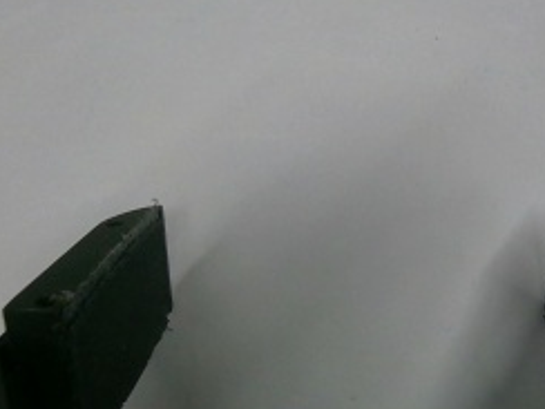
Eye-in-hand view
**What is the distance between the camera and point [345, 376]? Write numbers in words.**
ten centimetres

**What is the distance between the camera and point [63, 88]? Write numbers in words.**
fifteen centimetres

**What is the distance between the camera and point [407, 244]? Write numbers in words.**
eleven centimetres

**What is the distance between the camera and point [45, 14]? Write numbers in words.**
sixteen centimetres

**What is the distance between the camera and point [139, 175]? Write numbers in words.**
thirteen centimetres

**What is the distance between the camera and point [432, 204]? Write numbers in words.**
twelve centimetres

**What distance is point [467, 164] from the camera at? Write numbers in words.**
twelve centimetres

